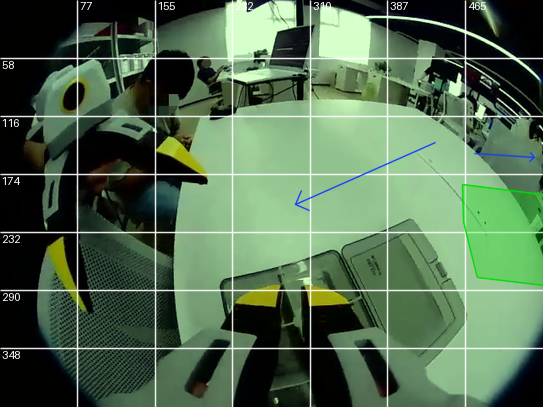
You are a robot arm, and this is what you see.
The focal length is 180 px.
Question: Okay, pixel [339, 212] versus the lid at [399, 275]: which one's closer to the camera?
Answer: the lid at [399, 275]

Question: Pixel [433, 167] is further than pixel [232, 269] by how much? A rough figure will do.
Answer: roughly 0.15m

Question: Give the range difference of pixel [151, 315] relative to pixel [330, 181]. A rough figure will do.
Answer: roughly -0.16m

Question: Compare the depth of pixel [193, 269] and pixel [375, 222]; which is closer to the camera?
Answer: pixel [193, 269]

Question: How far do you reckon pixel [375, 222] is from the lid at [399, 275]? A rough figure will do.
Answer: roughly 0.10m

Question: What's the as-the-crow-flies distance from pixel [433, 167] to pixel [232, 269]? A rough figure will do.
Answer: roughly 0.51m

